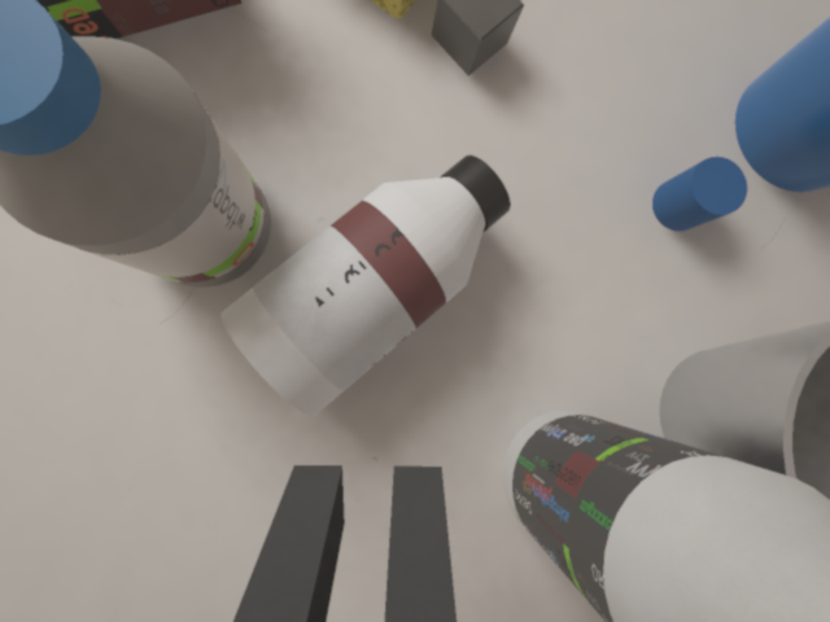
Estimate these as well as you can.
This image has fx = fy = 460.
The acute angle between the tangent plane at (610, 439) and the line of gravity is 0 degrees.
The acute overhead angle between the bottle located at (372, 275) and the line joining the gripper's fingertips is 41 degrees.
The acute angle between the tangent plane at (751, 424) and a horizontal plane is 81 degrees.
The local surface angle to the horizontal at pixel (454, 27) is 90 degrees.
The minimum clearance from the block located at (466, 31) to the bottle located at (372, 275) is 5 centimeters.
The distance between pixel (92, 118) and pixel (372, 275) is 9 centimeters.
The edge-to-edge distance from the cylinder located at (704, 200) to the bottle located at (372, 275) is 8 centimeters.
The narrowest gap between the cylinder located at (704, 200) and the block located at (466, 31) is 11 centimeters.
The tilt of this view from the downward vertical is 7 degrees.
